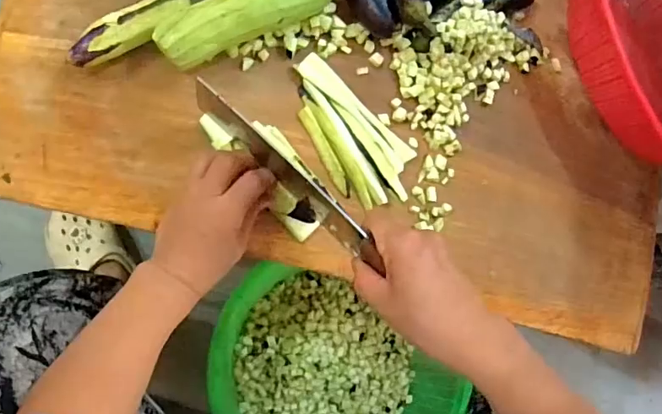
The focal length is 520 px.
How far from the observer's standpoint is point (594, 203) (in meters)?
0.630

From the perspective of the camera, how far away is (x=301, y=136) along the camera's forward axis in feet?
1.612

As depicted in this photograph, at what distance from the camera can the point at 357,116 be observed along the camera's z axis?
0.509 meters

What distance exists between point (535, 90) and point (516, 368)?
15.94 inches

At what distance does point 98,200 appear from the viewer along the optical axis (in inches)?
17.04

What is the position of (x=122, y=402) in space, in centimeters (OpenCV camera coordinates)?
(-14.9, 14.1, 33.5)

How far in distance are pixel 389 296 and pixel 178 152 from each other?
0.232 meters

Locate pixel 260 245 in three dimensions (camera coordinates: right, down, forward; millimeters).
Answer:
(-65, 35, 475)

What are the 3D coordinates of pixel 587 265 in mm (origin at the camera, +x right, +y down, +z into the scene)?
(341, 63, 622)

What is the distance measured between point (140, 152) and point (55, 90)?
10.4cm

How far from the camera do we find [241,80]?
1.589ft

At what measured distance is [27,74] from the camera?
41.6 centimetres

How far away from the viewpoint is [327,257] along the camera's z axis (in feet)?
1.642

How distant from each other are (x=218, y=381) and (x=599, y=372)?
37.18 inches

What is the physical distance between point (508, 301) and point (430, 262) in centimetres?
27.0

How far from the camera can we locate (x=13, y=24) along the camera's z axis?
1.356ft

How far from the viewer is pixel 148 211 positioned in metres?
0.447
